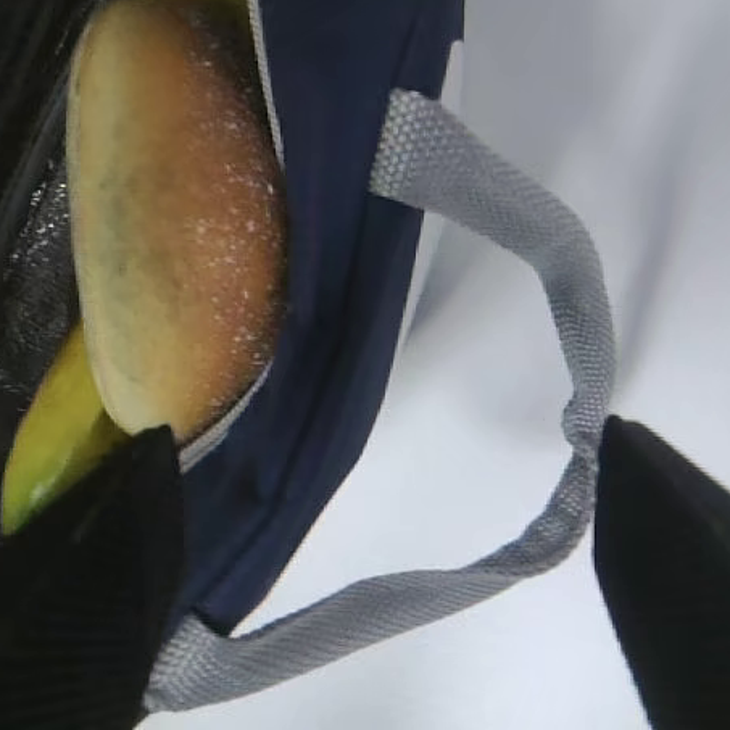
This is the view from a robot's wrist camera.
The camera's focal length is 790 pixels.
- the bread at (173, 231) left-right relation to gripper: Left.
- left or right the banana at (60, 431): Left.
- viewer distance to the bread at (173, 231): 6.5 inches.
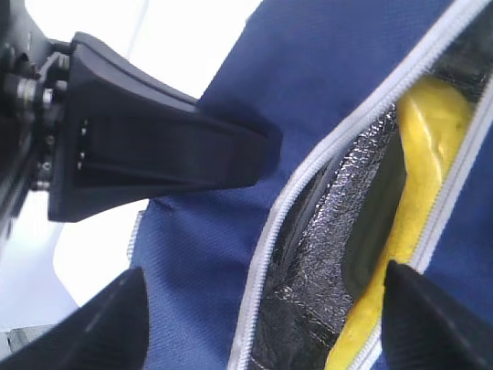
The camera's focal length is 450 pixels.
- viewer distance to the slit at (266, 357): 11.4 inches.
